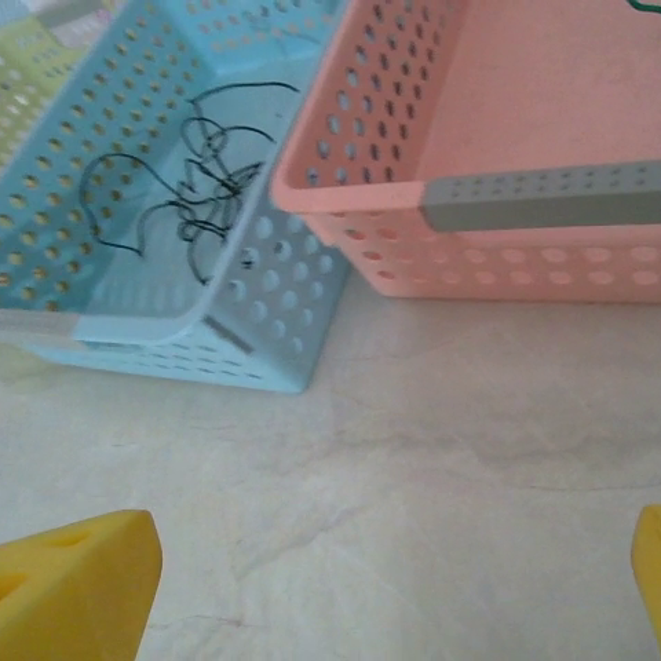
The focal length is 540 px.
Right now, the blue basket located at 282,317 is 15 cm from the gripper tips.
